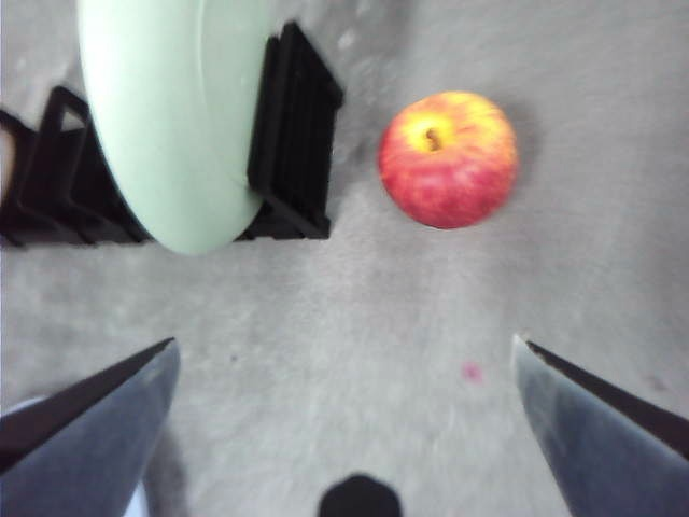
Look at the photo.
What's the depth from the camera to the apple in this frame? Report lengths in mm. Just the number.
249
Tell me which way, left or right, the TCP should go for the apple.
right
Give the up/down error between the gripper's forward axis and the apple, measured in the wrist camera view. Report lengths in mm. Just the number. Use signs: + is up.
28
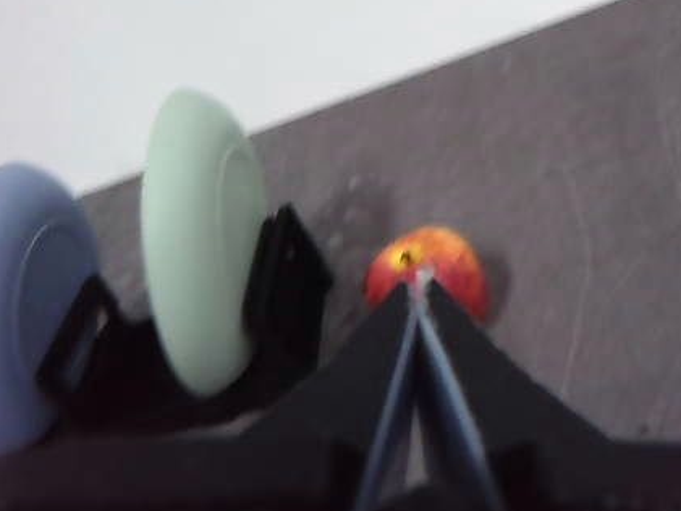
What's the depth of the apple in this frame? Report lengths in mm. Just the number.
448
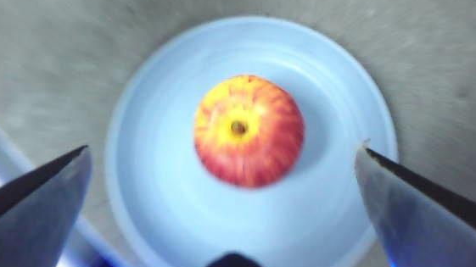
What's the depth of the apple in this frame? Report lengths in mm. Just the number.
216
